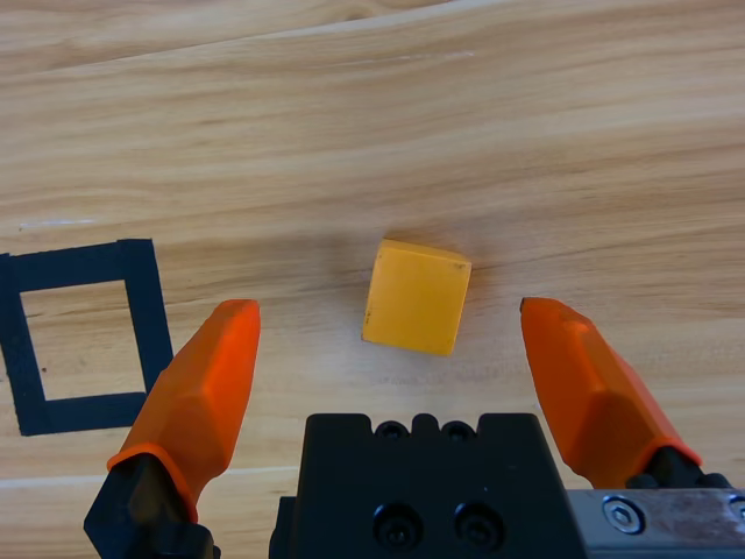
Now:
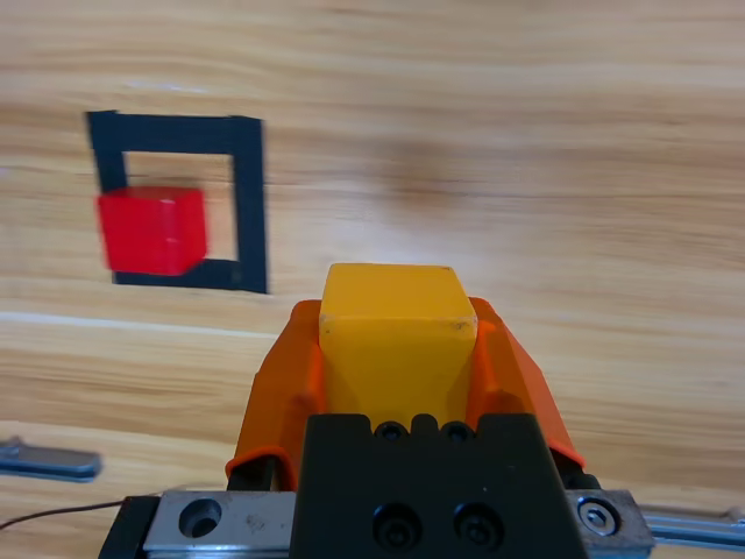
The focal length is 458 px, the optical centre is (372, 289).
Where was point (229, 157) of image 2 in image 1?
[123, 283]
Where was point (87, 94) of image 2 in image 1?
out of view
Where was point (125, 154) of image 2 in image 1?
[22, 295]
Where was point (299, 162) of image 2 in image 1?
[196, 276]
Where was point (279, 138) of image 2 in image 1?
[173, 254]
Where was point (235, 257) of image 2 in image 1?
[142, 388]
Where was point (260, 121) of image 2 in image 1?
[151, 241]
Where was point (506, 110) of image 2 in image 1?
[400, 187]
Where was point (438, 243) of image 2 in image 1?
[359, 342]
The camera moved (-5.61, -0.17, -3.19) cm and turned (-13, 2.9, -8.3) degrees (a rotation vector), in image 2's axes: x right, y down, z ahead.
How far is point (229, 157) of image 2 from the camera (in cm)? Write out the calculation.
Match in image 1: (123, 283)
Lens distortion: small
Corrected for the turn = (123, 283) rotated by (13, -2.9, 8.3) degrees = (93, 135)
Shift in x = 93 − 229 = -136 px
Pixels from centre = 93 − 372 = -279 px
Depth = (focal length × move right − pixels from centre × move ahead) ÷ shift = (458 × (-5.61) − (-279) × (-3.19)) ÷ (-136) = (-2569.38 − 890.01) ÷ (-136) = -3459.39 ÷ (-136) = 25.4 cm
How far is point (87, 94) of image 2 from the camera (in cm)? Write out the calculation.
Match in image 1: out of view, so can't triangulate
Depth ≈ 24.9 cm
